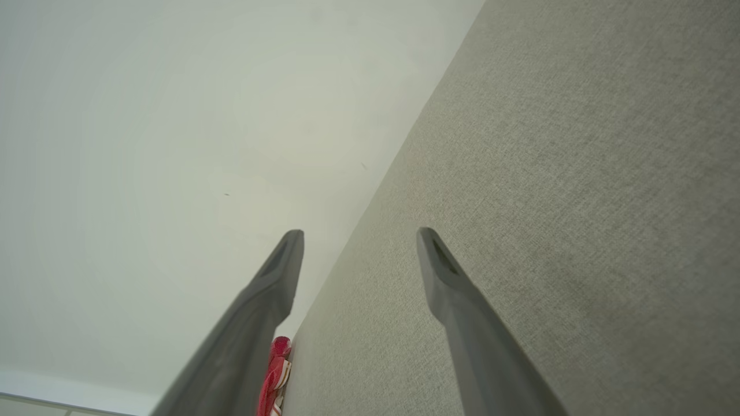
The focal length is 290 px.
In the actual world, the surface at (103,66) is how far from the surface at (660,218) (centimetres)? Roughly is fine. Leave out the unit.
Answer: 77
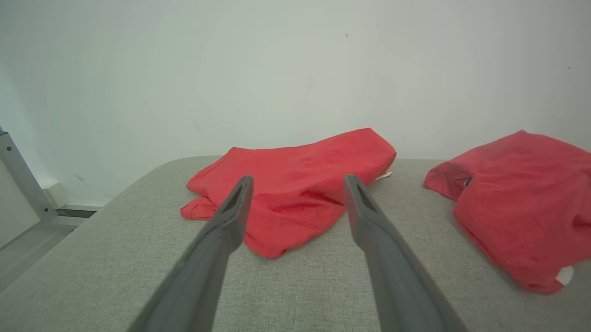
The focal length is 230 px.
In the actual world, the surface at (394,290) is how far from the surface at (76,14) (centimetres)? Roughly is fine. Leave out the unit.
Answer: 90
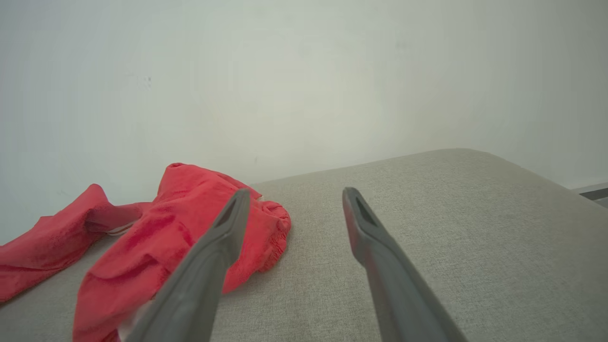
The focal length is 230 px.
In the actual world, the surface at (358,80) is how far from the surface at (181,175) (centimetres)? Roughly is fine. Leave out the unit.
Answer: 46
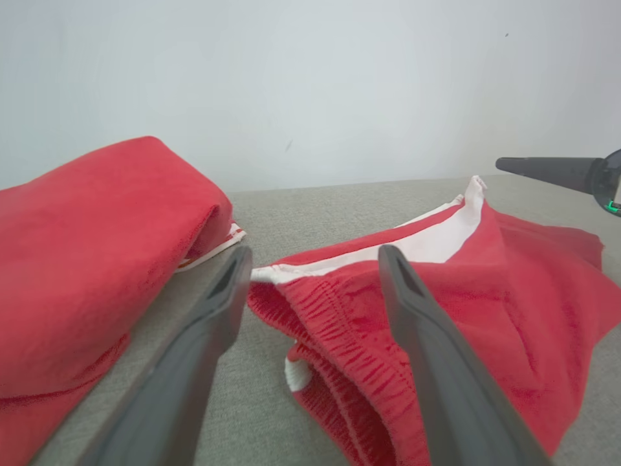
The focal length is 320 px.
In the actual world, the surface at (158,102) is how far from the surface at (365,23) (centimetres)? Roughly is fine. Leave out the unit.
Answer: 31
